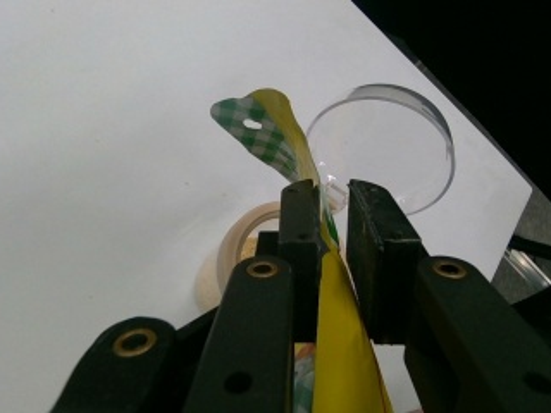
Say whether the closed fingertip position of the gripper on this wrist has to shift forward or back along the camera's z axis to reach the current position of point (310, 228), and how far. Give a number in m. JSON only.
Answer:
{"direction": "back", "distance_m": 0.023}

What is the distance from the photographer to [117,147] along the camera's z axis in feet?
0.991

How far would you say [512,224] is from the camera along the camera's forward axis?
0.432m

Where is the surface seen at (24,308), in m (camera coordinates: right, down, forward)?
(-0.159, 0.065, 0.245)

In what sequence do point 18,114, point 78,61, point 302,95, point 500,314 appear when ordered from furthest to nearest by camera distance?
1. point 302,95
2. point 78,61
3. point 18,114
4. point 500,314

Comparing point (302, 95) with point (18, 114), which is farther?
point (302, 95)

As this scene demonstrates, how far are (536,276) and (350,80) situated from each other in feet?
4.651

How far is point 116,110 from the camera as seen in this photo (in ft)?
1.024

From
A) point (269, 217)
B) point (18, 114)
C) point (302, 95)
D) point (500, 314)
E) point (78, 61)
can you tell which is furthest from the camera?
point (302, 95)

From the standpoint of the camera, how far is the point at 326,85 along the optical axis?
1.330 ft

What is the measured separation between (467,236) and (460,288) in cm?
37.9

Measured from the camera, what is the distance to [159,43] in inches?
13.75

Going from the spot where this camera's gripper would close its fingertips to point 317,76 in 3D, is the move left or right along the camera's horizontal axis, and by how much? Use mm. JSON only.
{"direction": "right", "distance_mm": 31}

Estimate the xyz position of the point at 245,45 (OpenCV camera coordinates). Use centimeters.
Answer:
(-3.1, -16.5, 38.4)

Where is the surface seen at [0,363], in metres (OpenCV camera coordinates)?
(-0.164, 0.095, 0.231)

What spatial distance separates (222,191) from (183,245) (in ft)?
0.187

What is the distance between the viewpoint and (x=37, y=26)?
1.027 ft

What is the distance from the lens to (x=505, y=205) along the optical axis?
43.9 cm

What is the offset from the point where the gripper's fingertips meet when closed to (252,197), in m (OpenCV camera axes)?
(-0.036, -0.010, 0.217)

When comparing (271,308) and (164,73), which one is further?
(164,73)

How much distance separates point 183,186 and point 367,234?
244mm

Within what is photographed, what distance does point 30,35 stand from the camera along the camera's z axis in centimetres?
30.9

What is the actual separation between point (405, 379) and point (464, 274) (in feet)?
0.962

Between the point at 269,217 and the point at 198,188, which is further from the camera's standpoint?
the point at 198,188

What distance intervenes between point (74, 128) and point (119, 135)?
0.104ft

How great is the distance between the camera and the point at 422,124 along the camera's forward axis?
0.575 feet

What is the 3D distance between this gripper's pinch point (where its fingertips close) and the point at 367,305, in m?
0.033
